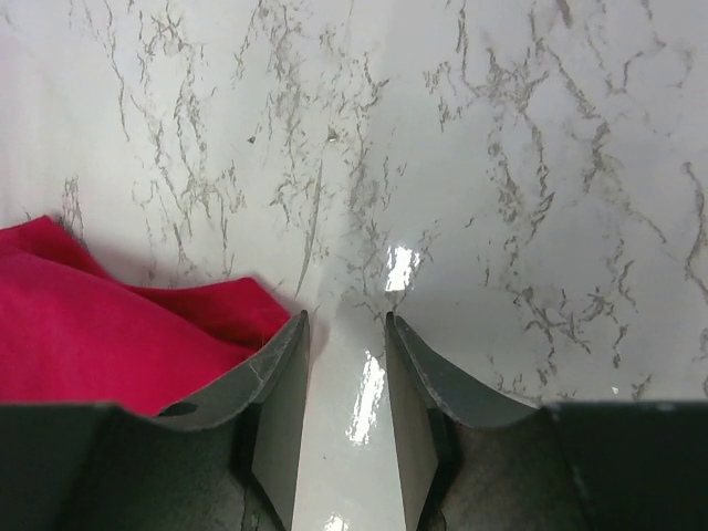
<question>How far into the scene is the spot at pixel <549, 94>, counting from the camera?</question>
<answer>~12.5 cm.</answer>
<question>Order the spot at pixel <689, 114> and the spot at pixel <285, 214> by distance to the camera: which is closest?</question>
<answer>The spot at pixel <689, 114>.</answer>
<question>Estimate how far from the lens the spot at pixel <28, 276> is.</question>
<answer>~19.8 cm.</answer>
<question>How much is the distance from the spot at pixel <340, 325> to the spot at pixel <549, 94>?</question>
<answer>~10.3 cm.</answer>
